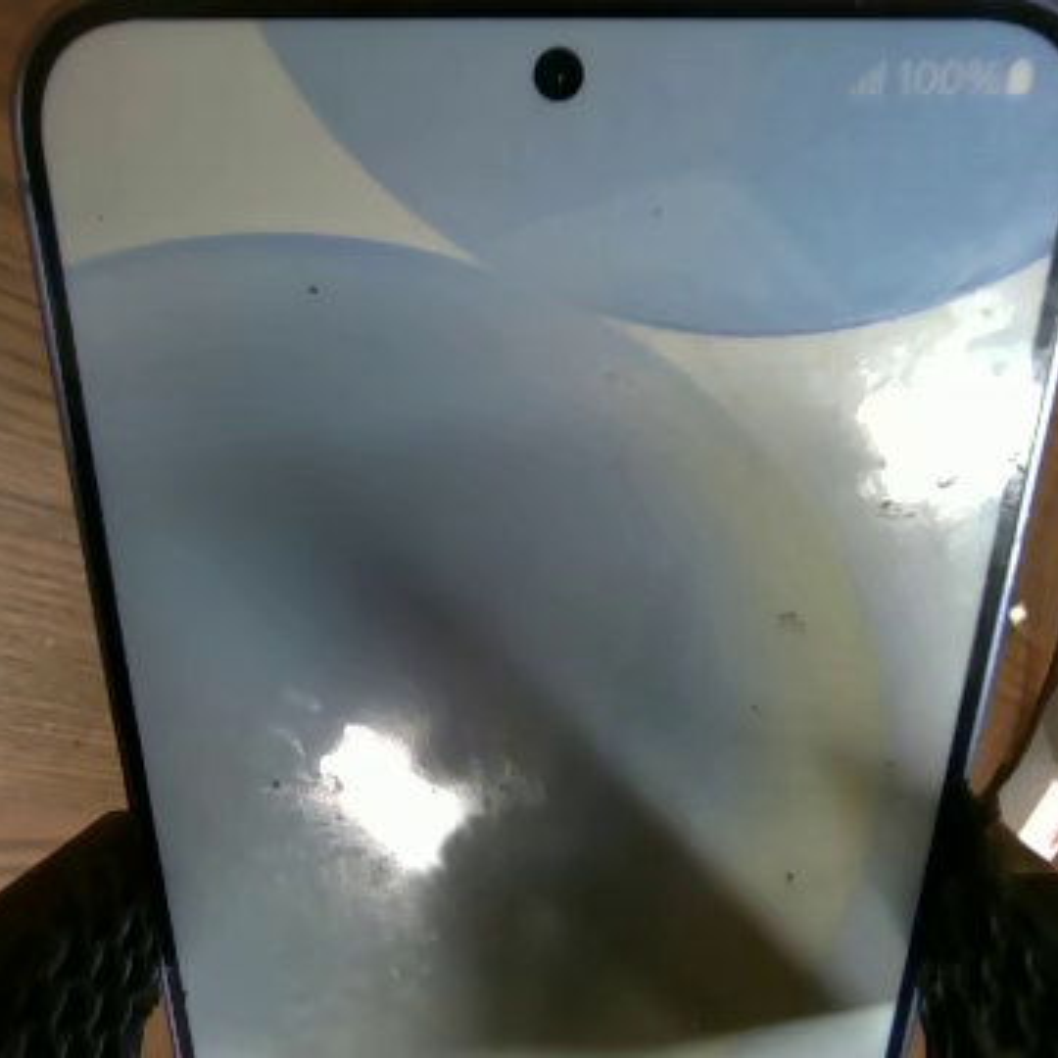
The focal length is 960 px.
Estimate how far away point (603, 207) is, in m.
0.069
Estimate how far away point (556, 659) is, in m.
0.082
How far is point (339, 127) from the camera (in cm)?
6.7
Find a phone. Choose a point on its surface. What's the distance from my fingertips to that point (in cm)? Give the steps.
Where the fingertips would meet: pixel (495, 868), depth ≈ 9.5 cm
Phone: pixel (562, 530), depth ≈ 7.7 cm
Ahead = object depth − fingertip depth = 7.7 − 9.5 = -1.8 cm
Right of the fingertips ≈ 0.6 cm
Down from the fingertips ≈ -3.4 cm
Distance = √(ahead² + right² + down²) = √((-1.8)² + 0.6² + (-3.4)²) = 3.9 cm
